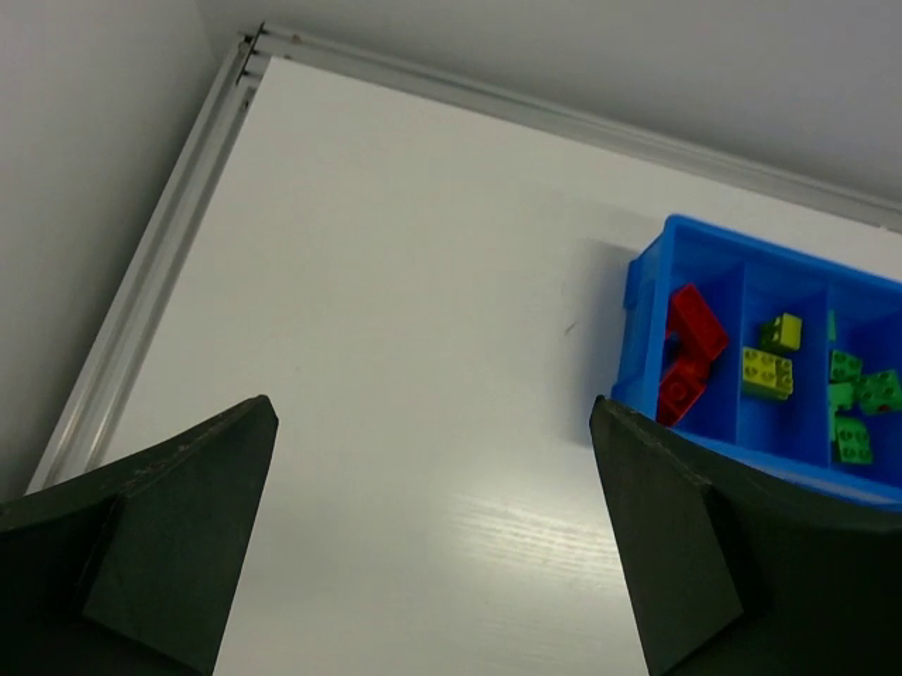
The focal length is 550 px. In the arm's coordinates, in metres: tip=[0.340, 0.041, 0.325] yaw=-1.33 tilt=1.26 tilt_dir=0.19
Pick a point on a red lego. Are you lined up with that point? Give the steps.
Red lego: at (691, 317)
Where the gripper would land if it went straight down: (382, 511)
Gap right in the image ≈ 0.259 m
Gap up in the image ≈ 0.157 m
Image right, in the arm's axes = (cos(yaw), sin(yaw)) = (cos(-1.33), sin(-1.33)) = (0.238, -0.971)
Image up, in the arm's axes = (-sin(yaw), cos(yaw)) = (0.971, 0.238)
Move = gap right × image right + gap up × image up = 0.259 × (0.238, -0.971) + 0.157 × (0.971, 0.238) = (0.214, -0.214) m
Target = tip + move = (0.340, 0.041) + (0.214, -0.214) = (0.554, -0.173) m
Distance to move = √(0.214² + (-0.214)²) = 0.303 m
Lined up (within 0.02 m)? 0.303 ≥ 0.02, so no
